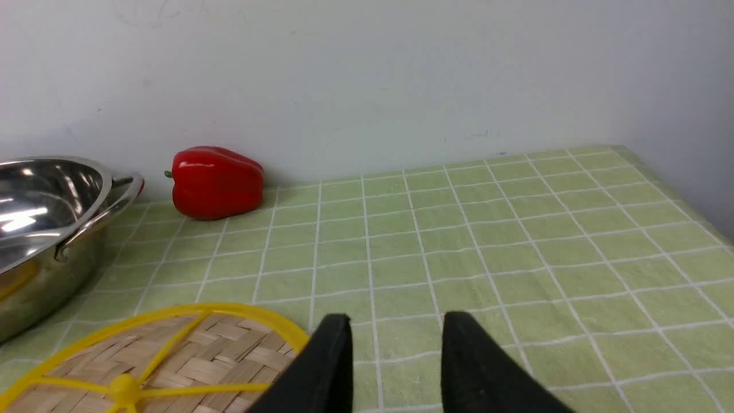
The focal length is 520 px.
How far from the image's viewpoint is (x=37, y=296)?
1.259ft

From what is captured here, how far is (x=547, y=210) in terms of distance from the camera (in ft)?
1.539

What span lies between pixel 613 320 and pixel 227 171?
35.7 centimetres

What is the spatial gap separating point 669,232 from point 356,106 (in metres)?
0.309

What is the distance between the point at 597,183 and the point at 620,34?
0.151 meters

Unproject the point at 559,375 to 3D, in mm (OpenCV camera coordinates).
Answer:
(107, 94, 308)

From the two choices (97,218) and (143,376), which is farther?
(97,218)

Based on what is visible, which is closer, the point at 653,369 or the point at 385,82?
the point at 653,369

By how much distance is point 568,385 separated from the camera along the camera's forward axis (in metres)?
0.302

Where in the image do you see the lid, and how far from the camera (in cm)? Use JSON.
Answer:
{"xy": [171, 355], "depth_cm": 32.0}

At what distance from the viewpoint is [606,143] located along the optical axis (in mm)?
580

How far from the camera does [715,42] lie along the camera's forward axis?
527 mm

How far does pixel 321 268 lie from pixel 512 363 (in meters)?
0.347

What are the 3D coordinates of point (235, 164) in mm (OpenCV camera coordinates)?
(-139, -50, 508)

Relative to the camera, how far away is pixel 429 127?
556mm

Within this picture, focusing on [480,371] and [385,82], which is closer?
[480,371]

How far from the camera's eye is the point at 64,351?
356 mm

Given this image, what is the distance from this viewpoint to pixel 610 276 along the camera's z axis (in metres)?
0.380
